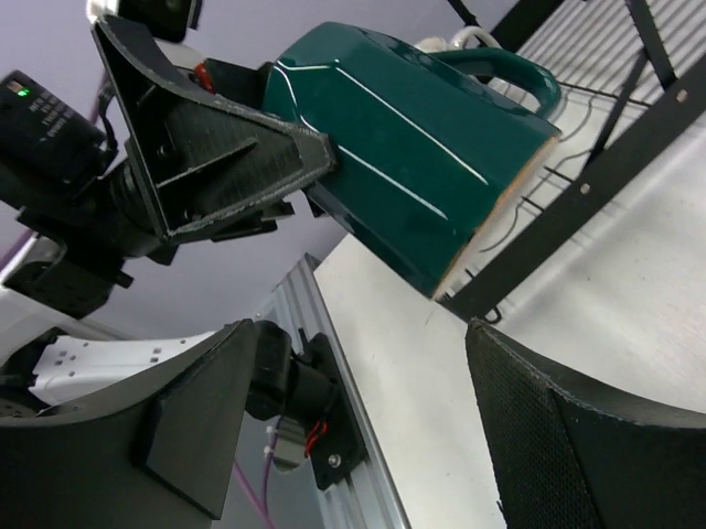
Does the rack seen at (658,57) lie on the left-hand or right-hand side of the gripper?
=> right
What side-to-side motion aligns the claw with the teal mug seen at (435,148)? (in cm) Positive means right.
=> +2.6
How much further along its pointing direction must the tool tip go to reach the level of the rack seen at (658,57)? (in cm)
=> 22.0
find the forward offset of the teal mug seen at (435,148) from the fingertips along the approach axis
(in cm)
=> 4.3
